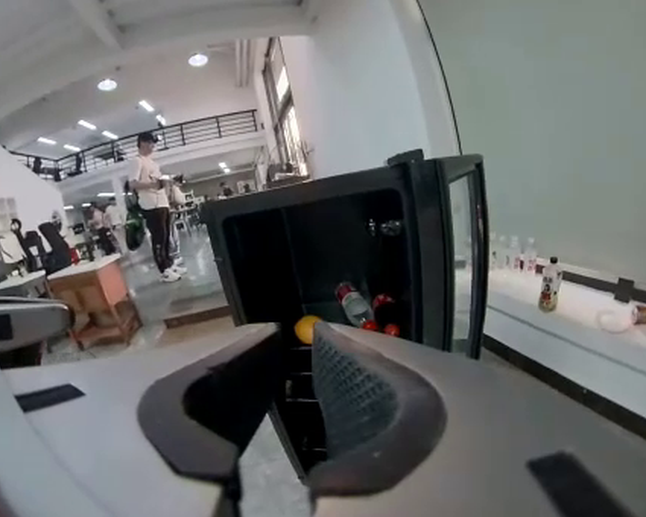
### From the camera, how far is the spot at x=405, y=172?
Maybe 33.9 centimetres.

### Where along the depth axis is the spot at x=421, y=256, counting from the camera?
About 35.5 centimetres.

### How far are the spot at x=361, y=142 and the spot at x=339, y=125 from each other?
About 43.8 centimetres apart.

